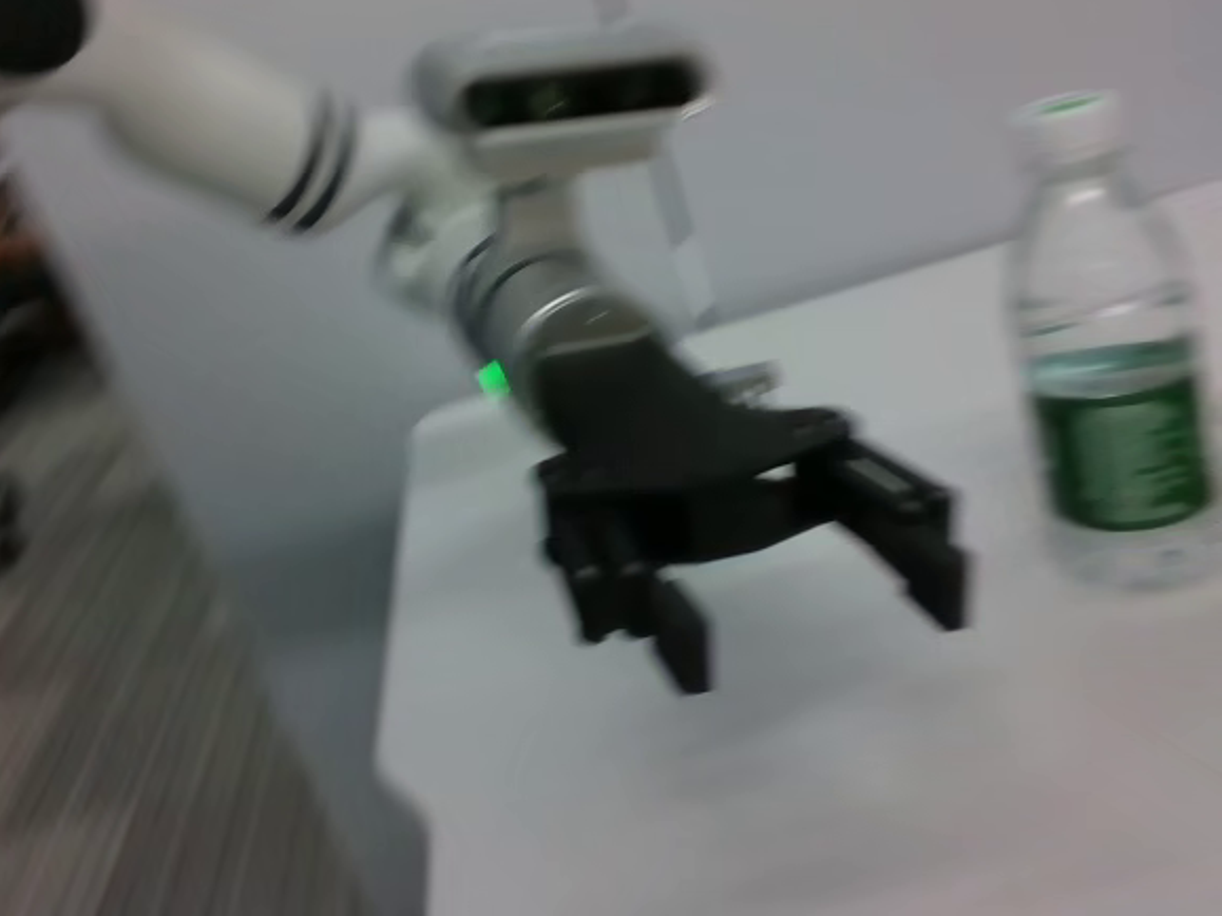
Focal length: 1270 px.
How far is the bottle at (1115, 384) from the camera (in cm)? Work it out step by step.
Physical span ≈ 17.8 cm
Endpoints: (1059, 95), (1156, 588)
Apparent span = √((1156 - 1059)² + (588 - 95)²) = 502 px
Depth = focal length × physical span / apparent span = 1270 × 17.8 / 502 = 45.0 cm
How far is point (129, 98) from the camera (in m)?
0.422
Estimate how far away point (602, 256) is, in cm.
85.7
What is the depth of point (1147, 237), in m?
0.430
